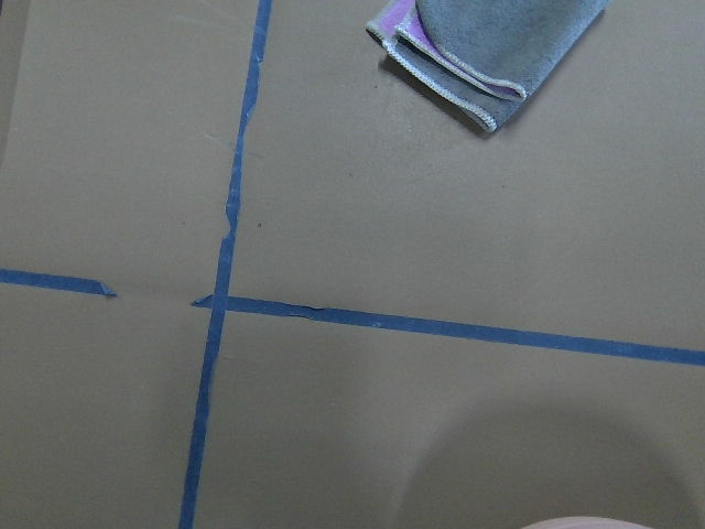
Input: The surface at (297,77) is how far from the surface at (344,367)? Round it.
Output: 8 inches.
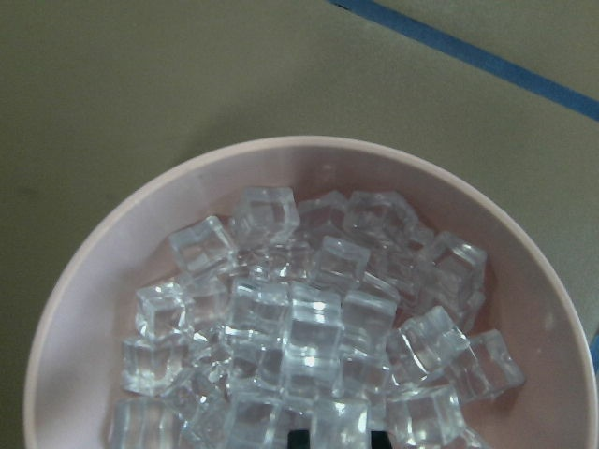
Input: The surface at (164,387) is how far from the surface at (366,246)? Round it.
Output: 4 inches.
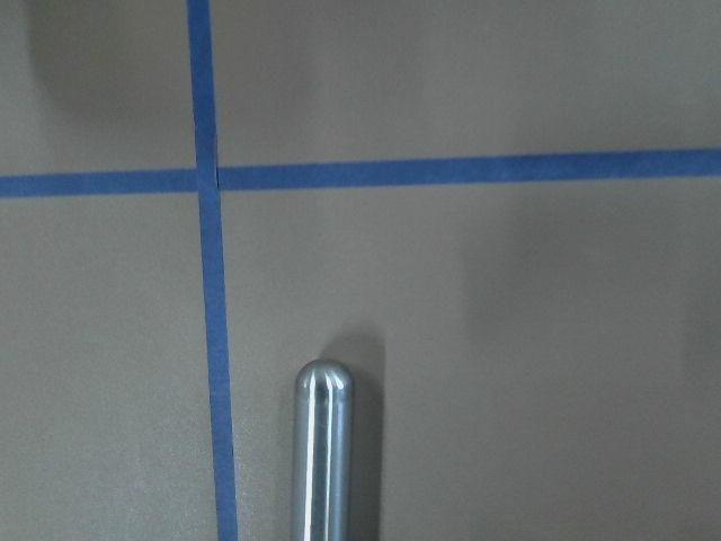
Input: The surface at (603,285) is how far from the surface at (187,470)? Round it.
Output: 8 inches.
